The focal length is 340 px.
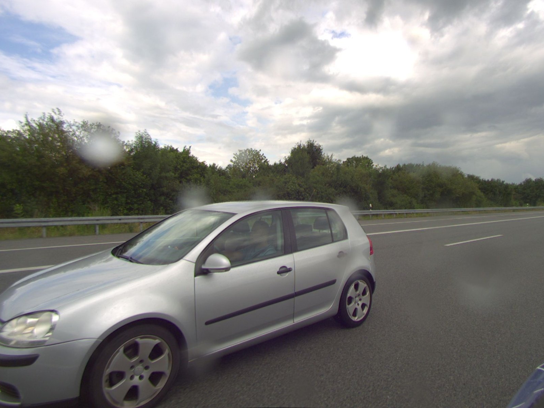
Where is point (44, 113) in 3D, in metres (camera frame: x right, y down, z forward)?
(-16.59, -6.34, 24.79)

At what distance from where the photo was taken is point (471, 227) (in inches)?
715

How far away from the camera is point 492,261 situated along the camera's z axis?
26.8ft

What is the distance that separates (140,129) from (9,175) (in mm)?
9174

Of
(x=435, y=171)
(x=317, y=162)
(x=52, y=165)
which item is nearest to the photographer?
(x=52, y=165)

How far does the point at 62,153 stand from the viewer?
22450 mm

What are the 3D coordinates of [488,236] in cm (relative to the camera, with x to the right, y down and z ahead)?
(898, 131, 1392)

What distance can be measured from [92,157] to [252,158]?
37.7 metres

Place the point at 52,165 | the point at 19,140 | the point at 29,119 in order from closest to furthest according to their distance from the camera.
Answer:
the point at 19,140, the point at 52,165, the point at 29,119

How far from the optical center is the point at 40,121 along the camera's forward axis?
22.1 metres

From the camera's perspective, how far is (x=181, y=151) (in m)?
32.2

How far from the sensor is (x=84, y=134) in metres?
26.1

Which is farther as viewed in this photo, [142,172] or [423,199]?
[423,199]

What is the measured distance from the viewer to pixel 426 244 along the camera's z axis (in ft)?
37.1

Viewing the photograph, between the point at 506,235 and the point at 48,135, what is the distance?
25967 mm

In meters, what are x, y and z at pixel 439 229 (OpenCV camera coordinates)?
(8.62, 1.26, 17.21)

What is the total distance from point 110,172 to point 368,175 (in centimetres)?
3167

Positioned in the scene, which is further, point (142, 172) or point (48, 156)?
point (142, 172)

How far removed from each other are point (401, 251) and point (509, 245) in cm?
426

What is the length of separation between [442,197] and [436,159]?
301 inches

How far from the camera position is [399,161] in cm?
6445

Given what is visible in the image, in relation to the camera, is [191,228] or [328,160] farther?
[328,160]

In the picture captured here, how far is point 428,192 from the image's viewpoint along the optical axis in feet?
187
